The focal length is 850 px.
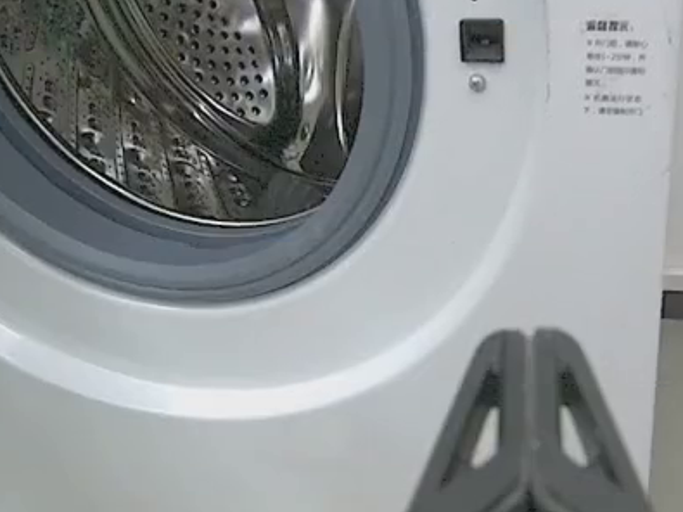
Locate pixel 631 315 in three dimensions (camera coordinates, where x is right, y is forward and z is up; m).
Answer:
(0.162, 0.455, -0.032)

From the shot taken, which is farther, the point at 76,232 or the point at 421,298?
the point at 76,232

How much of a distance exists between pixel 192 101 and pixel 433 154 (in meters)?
0.53

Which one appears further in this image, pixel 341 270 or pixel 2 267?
pixel 2 267

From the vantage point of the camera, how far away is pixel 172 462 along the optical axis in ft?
2.06

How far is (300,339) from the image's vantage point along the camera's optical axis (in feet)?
1.83

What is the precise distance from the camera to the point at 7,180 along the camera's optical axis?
59.6 cm

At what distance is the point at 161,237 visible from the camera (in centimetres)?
61.8

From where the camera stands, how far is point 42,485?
68.5 centimetres

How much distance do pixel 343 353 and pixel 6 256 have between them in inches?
9.10

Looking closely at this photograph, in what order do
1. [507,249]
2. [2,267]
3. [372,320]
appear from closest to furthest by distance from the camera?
[507,249] → [372,320] → [2,267]

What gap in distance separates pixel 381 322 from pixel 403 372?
3.4 cm

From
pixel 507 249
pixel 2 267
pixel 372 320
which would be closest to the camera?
pixel 507 249

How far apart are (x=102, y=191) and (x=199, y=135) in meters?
0.29

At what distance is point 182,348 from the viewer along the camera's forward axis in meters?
0.59

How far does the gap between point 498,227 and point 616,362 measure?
10.4cm

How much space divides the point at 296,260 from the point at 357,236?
0.137 ft

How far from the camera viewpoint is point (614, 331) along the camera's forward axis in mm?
463

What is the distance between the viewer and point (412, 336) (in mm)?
526

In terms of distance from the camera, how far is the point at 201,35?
900 mm

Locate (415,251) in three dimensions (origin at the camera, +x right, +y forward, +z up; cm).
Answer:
(4.4, 50.2, 0.3)

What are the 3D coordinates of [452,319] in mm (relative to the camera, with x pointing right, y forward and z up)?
(66, 501, -37)
